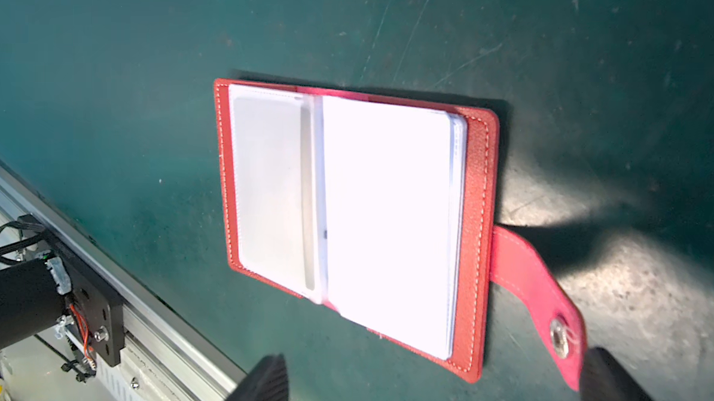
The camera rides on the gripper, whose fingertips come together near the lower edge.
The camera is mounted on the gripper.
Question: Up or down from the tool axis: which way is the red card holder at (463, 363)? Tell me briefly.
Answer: Go down.

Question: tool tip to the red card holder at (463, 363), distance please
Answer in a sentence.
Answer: Measured at the fingertips, my distance to the red card holder is 7.8 cm.

